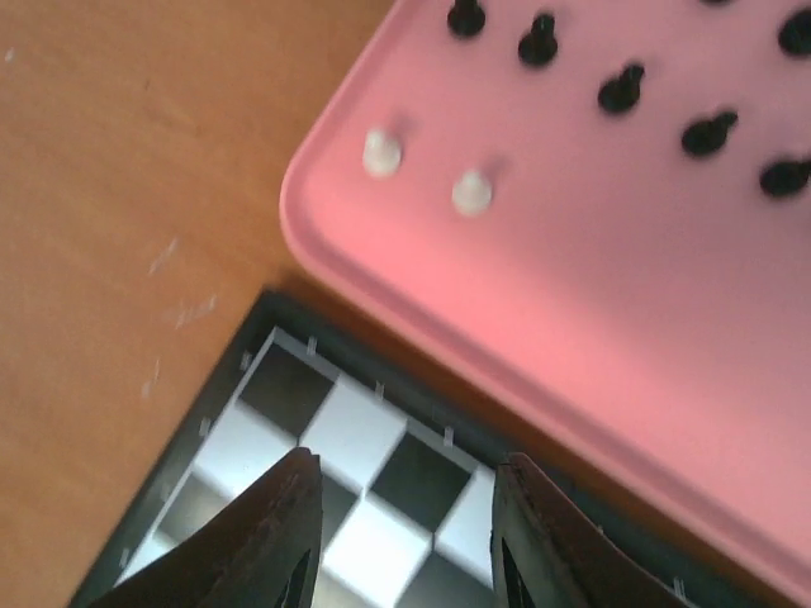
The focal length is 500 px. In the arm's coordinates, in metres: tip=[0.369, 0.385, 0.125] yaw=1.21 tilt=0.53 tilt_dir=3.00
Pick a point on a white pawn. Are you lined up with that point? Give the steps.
White pawn: at (382, 148)
Spot straight below the gripper: (444, 409)
Offset right in the picture ≈ -0.026 m
Offset up in the picture ≈ 0.105 m
Picture right, in the arm's axes = (cos(yaw), sin(yaw)) = (cos(1.21), sin(1.21)) = (0.353, 0.936)
Picture up, in the arm's axes = (-sin(yaw), cos(yaw)) = (-0.936, 0.353)
Move = offset right × picture right + offset up × picture up = -0.026 × (0.353, 0.936) + 0.105 × (-0.936, 0.353) = (-0.107, 0.013) m
New position = tip + move = (0.369, 0.385) + (-0.107, 0.013) = (0.262, 0.398) m
Distance to move = √((-0.107)² + 0.013²) = 0.108 m
Lined up (within 0.02 m)? 0.108 ≥ 0.02, so no
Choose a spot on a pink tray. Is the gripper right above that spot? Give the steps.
Pink tray: at (624, 298)
Spot straight below the gripper: (444, 409)
Offset right in the picture ≈ 0.070 m
Offset up in the picture ≈ 0.044 m
Picture right, in the arm's axes = (cos(yaw), sin(yaw)) = (cos(1.21), sin(1.21)) = (0.353, 0.936)
Picture up, in the arm's axes = (-sin(yaw), cos(yaw)) = (-0.936, 0.353)
Move = offset right × picture right + offset up × picture up = 0.070 × (0.353, 0.936) + 0.044 × (-0.936, 0.353) = (-0.016, 0.081) m
New position = tip + move = (0.369, 0.385) + (-0.016, 0.081) = (0.353, 0.466) m
Distance to move = √((-0.016)² + 0.081²) = 0.083 m
Lined up (within 0.02 m)? 0.083 ≥ 0.02, so no
